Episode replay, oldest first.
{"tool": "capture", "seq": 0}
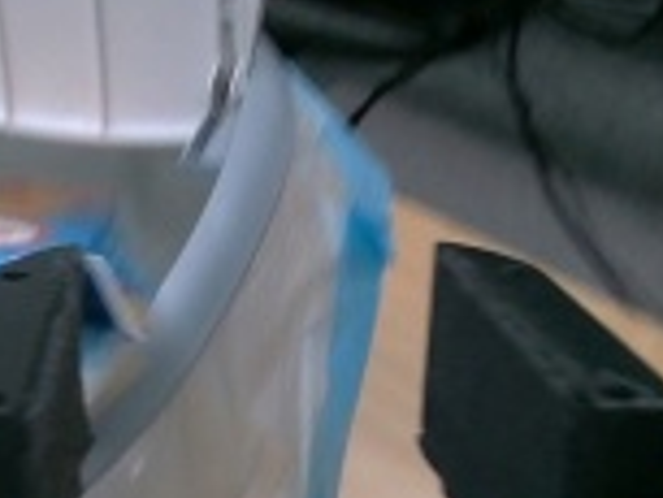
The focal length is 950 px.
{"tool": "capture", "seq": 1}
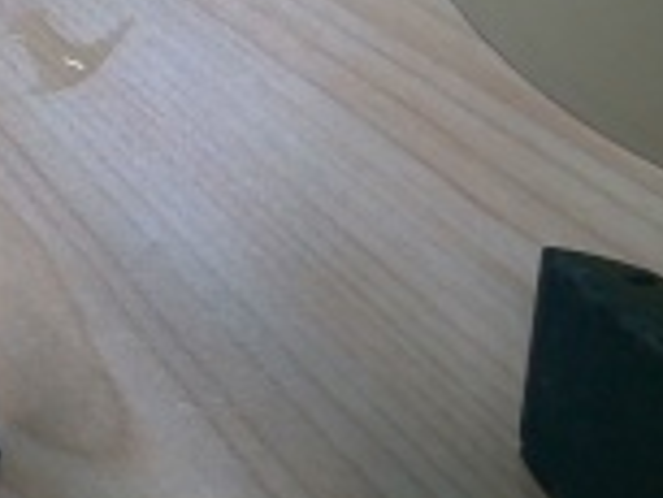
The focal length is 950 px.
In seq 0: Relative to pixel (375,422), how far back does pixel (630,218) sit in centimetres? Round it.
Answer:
109 centimetres.
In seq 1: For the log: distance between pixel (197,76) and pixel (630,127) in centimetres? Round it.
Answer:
6 centimetres.
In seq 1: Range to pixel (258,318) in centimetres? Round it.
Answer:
11 centimetres.
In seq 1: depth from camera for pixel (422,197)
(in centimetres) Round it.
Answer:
13 centimetres.
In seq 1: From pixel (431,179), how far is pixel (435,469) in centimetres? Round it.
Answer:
4 centimetres.
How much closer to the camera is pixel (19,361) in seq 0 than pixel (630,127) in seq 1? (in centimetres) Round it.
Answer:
6 centimetres.
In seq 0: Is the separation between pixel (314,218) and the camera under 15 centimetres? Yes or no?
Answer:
No.
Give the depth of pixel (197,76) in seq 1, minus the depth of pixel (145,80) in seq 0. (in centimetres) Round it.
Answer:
-12 centimetres.
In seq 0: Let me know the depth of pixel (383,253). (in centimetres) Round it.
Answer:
27 centimetres.
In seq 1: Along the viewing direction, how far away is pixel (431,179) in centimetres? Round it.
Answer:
13 centimetres.
